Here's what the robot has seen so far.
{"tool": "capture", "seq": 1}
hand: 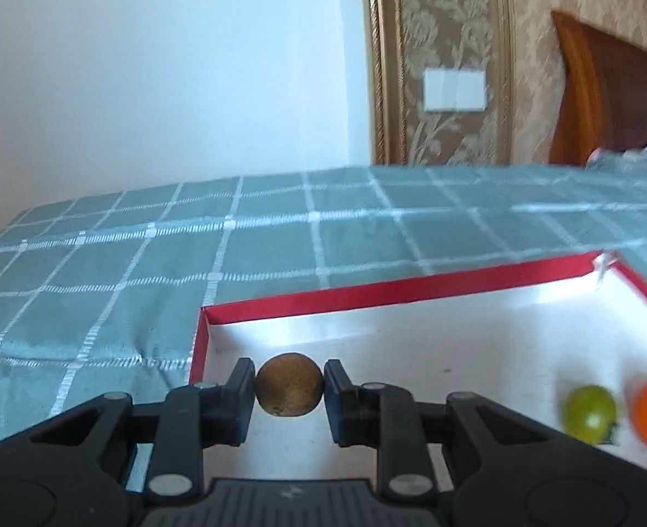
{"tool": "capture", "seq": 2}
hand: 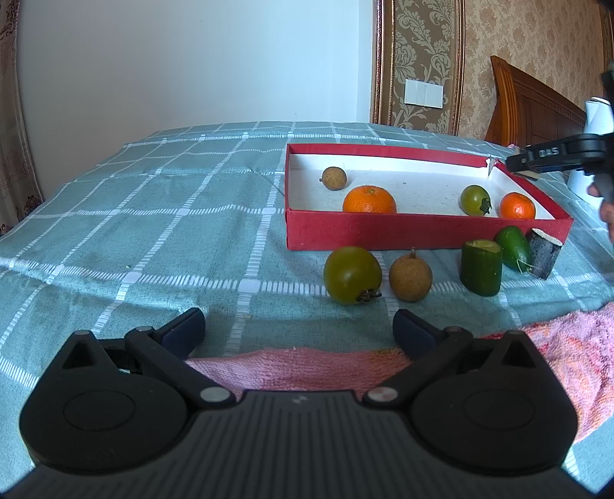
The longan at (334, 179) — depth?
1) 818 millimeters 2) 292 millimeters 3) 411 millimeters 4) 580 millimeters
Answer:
2) 292 millimeters
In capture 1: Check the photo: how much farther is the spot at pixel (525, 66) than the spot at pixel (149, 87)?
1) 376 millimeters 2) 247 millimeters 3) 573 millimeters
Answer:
2) 247 millimeters
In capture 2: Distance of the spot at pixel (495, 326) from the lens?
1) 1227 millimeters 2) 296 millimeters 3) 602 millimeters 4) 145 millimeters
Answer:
4) 145 millimeters
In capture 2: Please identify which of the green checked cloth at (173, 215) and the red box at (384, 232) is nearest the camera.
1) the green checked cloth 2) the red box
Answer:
2) the red box
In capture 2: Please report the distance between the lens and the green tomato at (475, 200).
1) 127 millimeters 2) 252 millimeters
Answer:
2) 252 millimeters
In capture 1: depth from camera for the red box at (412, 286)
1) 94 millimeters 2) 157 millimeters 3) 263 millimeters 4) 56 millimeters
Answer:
3) 263 millimeters
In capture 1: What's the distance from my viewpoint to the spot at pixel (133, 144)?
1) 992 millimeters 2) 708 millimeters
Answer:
2) 708 millimeters
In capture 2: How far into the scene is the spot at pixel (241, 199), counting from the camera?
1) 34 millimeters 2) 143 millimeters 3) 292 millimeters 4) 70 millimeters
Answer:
3) 292 millimeters
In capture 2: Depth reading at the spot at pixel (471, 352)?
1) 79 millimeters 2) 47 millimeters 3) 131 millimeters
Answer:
1) 79 millimeters
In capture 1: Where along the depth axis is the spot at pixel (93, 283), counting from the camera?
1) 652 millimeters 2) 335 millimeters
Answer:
2) 335 millimeters
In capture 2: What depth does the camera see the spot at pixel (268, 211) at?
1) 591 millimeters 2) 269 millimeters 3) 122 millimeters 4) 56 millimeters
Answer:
2) 269 millimeters
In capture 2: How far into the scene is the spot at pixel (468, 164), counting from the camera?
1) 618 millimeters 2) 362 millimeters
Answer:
2) 362 millimeters
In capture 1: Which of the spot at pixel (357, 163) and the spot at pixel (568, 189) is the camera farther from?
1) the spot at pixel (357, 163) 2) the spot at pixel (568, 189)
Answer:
1) the spot at pixel (357, 163)
